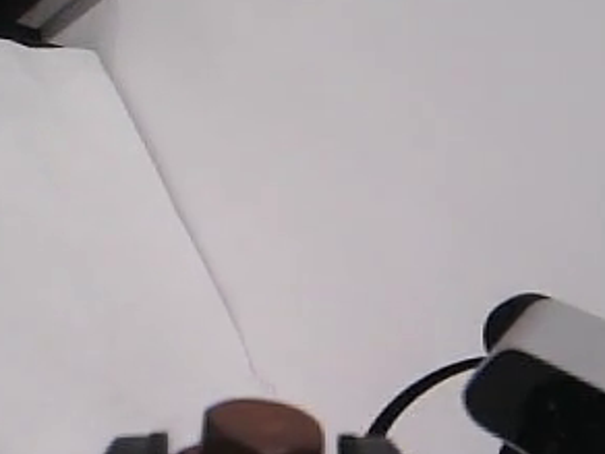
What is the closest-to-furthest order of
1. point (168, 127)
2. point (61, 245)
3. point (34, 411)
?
1. point (34, 411)
2. point (61, 245)
3. point (168, 127)

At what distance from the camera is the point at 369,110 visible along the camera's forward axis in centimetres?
81.6

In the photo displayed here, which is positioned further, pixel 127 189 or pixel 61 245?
pixel 127 189

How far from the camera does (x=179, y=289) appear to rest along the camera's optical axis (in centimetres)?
83.7

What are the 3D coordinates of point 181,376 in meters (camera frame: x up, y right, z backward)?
(-0.113, -0.091, -0.765)

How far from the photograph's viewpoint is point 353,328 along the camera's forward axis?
83.4cm

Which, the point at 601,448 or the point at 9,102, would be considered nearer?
the point at 601,448

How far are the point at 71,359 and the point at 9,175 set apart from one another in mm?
143

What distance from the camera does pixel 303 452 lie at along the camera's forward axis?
113mm

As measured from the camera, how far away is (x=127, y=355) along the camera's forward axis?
72.0cm

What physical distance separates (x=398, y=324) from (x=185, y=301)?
0.173 m

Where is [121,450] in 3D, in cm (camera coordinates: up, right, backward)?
(-2.4, -2.0, -10.9)

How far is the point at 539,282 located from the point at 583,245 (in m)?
0.042

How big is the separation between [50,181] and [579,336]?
59.4 centimetres

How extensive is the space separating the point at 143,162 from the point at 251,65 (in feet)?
0.432

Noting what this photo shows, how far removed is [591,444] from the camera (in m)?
0.207

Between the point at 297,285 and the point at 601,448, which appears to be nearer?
the point at 601,448

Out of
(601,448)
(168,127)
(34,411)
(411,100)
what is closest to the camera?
(601,448)

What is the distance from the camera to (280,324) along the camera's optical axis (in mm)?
860

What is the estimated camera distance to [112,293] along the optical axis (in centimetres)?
74.4

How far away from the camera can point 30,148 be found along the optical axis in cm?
75.0

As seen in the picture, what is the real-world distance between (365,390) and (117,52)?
37.0cm

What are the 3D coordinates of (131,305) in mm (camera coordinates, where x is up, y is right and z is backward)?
(-59, -128, -756)
